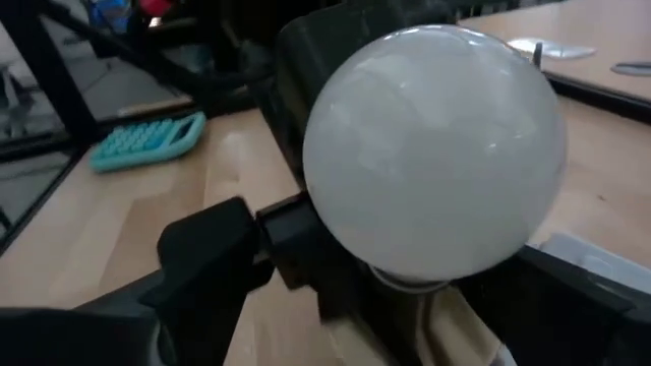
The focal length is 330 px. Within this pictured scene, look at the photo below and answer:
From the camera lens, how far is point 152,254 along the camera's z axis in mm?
304

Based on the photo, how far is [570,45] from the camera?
69.2cm

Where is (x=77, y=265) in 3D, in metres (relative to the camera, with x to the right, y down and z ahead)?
(-0.228, 0.073, 0.302)

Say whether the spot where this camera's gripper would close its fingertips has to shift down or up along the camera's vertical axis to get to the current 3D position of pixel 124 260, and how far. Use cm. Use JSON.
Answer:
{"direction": "down", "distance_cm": 5.0}

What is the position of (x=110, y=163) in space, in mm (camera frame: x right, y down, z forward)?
(-294, -30, 449)

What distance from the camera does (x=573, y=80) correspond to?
49.1 cm

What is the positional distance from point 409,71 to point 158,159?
464 millimetres

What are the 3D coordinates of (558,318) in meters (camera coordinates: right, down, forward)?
(0.048, 0.028, 0.069)

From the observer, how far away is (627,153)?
0.345 m

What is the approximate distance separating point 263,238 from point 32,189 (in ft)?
1.661

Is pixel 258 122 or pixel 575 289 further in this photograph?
pixel 258 122

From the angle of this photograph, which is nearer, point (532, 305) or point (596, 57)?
point (532, 305)

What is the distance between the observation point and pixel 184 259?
8.2 cm

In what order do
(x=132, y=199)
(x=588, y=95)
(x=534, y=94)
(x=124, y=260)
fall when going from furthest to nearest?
(x=588, y=95)
(x=132, y=199)
(x=124, y=260)
(x=534, y=94)

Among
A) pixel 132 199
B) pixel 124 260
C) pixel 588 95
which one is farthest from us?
pixel 588 95

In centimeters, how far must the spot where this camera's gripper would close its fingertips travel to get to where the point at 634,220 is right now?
28.4

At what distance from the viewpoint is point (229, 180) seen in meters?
0.400

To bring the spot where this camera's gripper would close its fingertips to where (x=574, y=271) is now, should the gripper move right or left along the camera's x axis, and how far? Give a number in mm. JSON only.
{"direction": "right", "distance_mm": 45}

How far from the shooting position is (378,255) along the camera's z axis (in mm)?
68

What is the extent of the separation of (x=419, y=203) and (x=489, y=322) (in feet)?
0.187

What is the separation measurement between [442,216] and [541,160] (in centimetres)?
2.0

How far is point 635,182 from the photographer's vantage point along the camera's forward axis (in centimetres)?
30.5

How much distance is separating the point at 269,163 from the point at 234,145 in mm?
87

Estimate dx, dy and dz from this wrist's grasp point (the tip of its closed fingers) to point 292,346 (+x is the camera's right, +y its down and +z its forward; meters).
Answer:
(-0.033, 0.084, 0.105)

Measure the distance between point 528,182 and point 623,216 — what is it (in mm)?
298

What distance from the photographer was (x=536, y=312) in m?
0.076

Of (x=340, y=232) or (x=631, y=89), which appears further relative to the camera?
(x=631, y=89)
